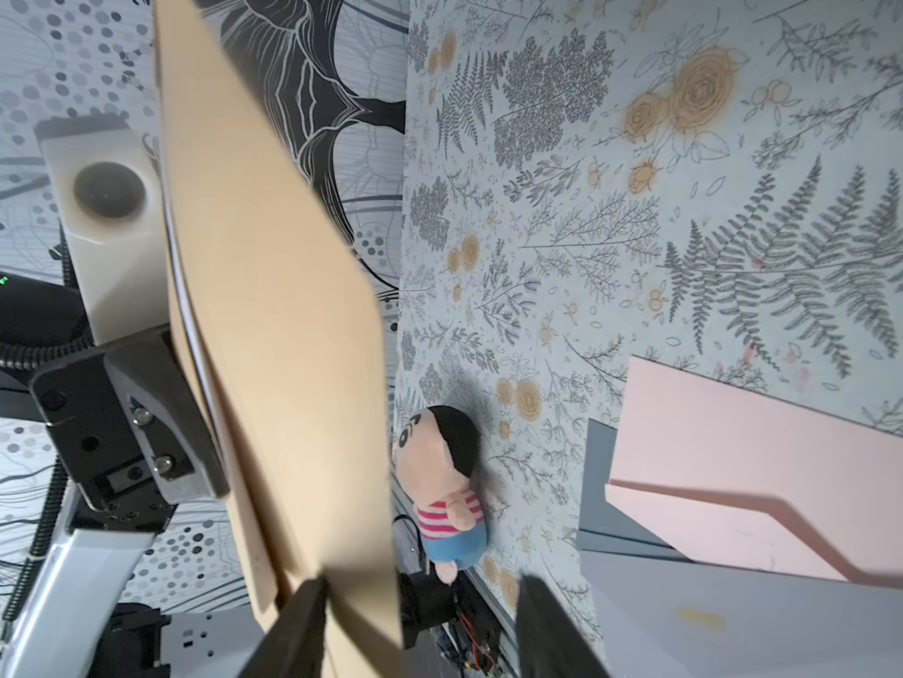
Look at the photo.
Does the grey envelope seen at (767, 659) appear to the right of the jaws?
yes
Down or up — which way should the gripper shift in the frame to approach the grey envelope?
down
